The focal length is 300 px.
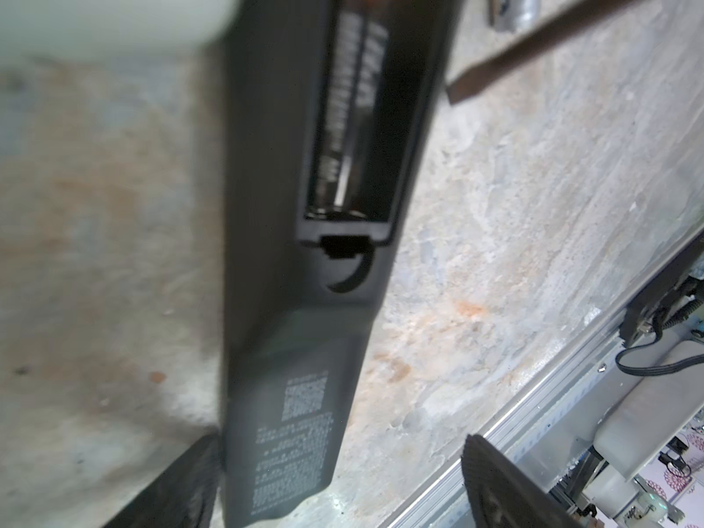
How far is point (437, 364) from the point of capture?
14.6cm

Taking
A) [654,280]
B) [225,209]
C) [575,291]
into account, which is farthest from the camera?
[654,280]

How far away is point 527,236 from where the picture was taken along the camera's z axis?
0.446 ft

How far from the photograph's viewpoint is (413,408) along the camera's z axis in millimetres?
154

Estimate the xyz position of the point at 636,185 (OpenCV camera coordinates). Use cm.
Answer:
(15.7, -4.0, 17.0)

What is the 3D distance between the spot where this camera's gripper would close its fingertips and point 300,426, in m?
0.015

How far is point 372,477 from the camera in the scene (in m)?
0.166

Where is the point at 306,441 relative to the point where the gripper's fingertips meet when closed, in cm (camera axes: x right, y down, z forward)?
(-1.3, 0.3, 0.9)

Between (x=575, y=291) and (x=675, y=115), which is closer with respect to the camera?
(x=675, y=115)

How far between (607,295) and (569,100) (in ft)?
0.625

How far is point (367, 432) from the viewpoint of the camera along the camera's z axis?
140 millimetres

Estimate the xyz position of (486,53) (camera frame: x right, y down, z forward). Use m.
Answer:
(0.036, -0.053, 0.083)

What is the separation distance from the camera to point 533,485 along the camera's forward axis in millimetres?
71

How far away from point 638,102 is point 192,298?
0.187m

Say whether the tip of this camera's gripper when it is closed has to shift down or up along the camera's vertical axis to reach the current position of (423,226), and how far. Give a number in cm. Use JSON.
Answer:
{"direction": "up", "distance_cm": 6.7}

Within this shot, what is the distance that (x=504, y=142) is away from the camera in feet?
0.335

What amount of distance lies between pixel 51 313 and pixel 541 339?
24.4 cm

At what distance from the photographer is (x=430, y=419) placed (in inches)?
6.69

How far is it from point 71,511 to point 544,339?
0.813ft

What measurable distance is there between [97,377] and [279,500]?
82 millimetres

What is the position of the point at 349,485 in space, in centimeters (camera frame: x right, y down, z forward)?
(-0.2, 11.4, 15.6)

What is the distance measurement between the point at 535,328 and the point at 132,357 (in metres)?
0.208

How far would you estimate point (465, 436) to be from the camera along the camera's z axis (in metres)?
0.215

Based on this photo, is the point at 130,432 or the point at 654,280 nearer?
the point at 130,432

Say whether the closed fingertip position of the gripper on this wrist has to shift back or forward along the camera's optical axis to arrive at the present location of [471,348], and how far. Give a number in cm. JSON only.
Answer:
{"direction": "forward", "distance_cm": 6.5}

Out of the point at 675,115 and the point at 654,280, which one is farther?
the point at 654,280

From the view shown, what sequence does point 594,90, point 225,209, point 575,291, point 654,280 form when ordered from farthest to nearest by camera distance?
point 654,280 > point 575,291 > point 594,90 > point 225,209
